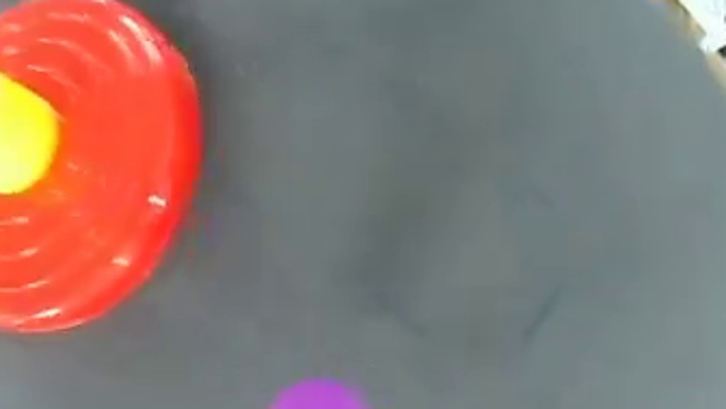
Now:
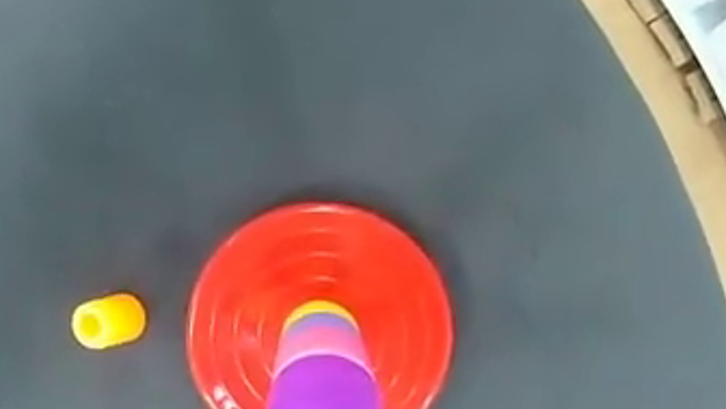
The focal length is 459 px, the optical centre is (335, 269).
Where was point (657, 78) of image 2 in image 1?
out of view
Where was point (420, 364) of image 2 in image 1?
[131, 121]
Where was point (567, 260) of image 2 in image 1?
out of view
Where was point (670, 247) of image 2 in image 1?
out of view
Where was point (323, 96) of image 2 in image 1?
out of view
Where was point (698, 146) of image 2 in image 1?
out of view
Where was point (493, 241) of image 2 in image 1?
out of view
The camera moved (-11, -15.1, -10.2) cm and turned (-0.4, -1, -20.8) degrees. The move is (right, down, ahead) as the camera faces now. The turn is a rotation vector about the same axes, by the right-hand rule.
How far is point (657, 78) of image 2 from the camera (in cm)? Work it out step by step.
In image 1: out of view, so can't triangulate
Depth by eye ≈ 104.9 cm
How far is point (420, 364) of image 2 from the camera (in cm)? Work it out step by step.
In image 1: (131, 121)
Lens distortion: too large to triangulate
Depth by eye ≈ 28.0 cm
